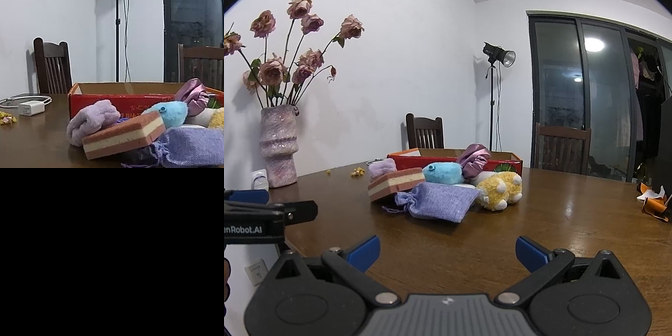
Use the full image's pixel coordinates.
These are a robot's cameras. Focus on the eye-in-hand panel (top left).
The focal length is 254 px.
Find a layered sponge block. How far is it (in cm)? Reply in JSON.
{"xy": [123, 135], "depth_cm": 31.4}
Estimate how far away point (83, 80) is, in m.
1.892
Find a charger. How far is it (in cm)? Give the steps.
Pixel: (30, 107)
Edges: (17, 109), (44, 107)
Apparent size = √((44 − 17)² + (109 − 107)²) = 27 px
Actual size ≈ 7.1 cm
Distance = focal length × actual size ÷ apparent size = 254 × 7.1 ÷ 27 = 66.8 cm
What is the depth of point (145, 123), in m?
0.309
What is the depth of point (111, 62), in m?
2.217
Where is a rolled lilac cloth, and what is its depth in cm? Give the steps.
Pixel: (93, 120)
Edges: (82, 108), (97, 131)
Apparent size = √((97 − 82)² + (131 − 108)²) = 27 px
Actual size ≈ 3.8 cm
Distance = focal length × actual size ÷ apparent size = 254 × 3.8 ÷ 27 = 35.7 cm
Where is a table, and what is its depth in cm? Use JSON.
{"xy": [45, 156], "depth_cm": 36.7}
